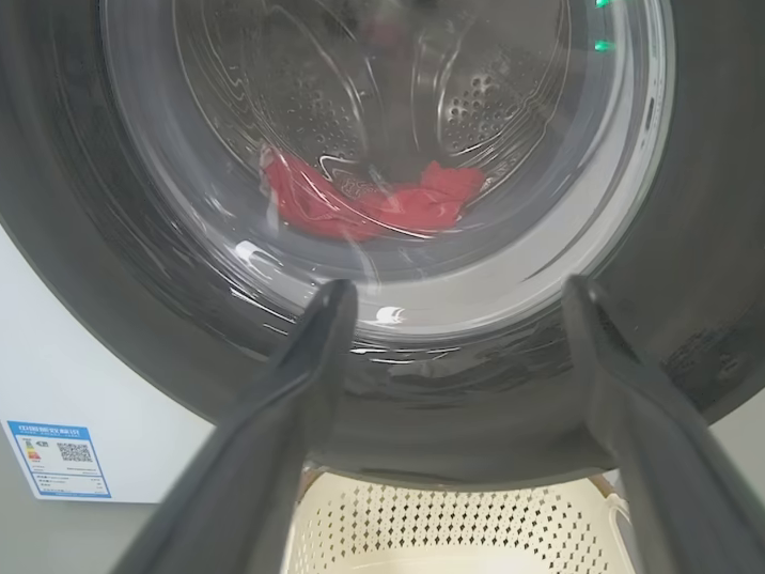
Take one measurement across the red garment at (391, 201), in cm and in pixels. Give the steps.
True size ≈ 14.8 cm
Opposite edges: (274, 193), (461, 206)
Size in pixels = √((461 - 274)² + (206 - 193)²) = 187 px
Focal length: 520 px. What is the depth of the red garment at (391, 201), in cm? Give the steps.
Depth = focal length · true size / size in pixels = 520 · 14.8 / 187 = 41.2 cm
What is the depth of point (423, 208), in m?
0.43
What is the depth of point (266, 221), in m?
0.40
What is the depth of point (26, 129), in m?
0.28
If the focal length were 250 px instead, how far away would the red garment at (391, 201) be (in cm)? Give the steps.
Depth = focal length · true size / size in pixels = 250 · 14.8 / 187 = 19.8 cm
